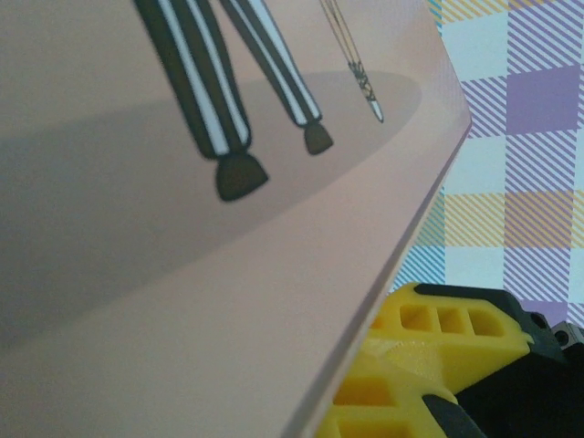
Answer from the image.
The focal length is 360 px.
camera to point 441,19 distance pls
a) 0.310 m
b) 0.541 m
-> b
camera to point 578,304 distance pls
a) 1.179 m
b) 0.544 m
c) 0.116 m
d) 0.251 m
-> b
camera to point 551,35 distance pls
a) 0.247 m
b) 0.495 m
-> b
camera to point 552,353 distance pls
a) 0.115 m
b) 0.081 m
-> a
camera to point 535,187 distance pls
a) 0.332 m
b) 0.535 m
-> b
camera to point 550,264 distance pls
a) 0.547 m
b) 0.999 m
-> a
